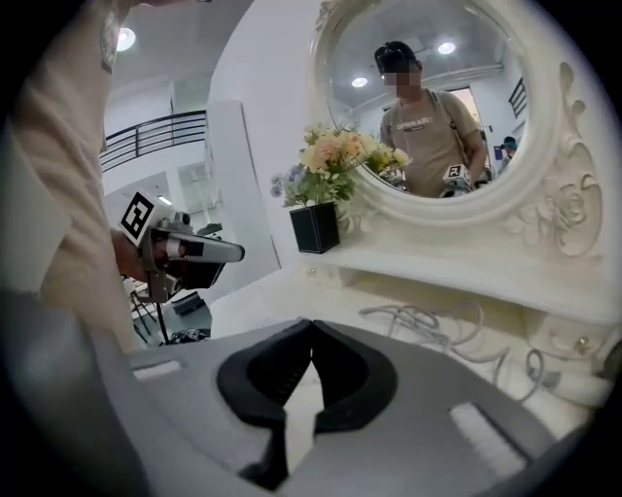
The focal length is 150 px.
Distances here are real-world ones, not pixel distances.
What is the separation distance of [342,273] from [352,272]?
0.096ft

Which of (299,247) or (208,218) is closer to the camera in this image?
(299,247)

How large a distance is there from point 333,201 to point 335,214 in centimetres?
3.5

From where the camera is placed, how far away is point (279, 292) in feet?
1.37

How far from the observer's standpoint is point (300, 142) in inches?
19.25

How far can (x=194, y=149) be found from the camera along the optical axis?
83.66 inches

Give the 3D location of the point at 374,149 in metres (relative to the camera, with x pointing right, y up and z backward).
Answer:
(0.109, 0.170, -0.216)

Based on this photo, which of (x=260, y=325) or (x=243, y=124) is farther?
(x=243, y=124)

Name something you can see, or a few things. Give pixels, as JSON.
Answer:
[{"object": "cord", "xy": [438, 325]}, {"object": "oval mirror", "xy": [438, 107]}]

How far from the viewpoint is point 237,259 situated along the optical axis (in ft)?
0.62

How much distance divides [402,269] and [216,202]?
1.78m

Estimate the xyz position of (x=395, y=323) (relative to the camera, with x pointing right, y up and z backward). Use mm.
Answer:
(144, -134, -217)

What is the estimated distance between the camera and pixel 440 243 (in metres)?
0.23

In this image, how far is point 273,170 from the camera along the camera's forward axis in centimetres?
72.7

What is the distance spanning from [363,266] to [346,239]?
0.15m

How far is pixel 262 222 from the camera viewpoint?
3.390 ft

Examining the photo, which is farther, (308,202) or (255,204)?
(255,204)

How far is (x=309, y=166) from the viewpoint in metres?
0.27
